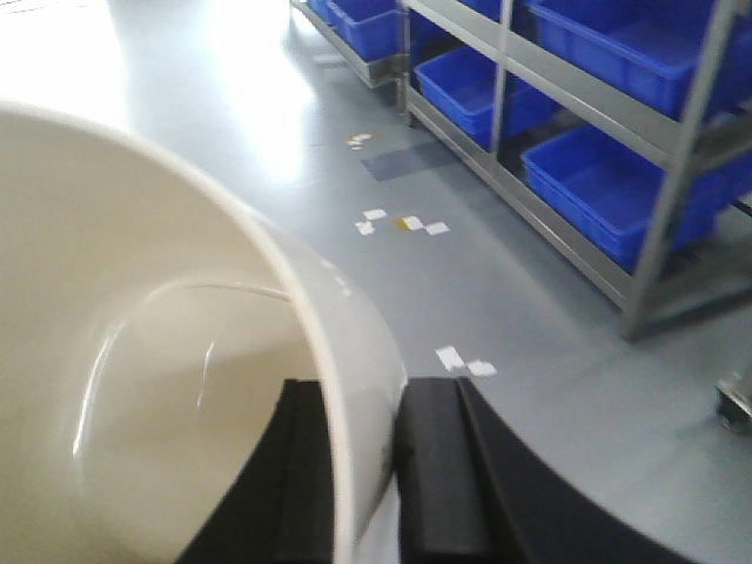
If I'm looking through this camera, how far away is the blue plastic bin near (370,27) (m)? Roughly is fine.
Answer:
2.16
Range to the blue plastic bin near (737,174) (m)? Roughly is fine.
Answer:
1.32
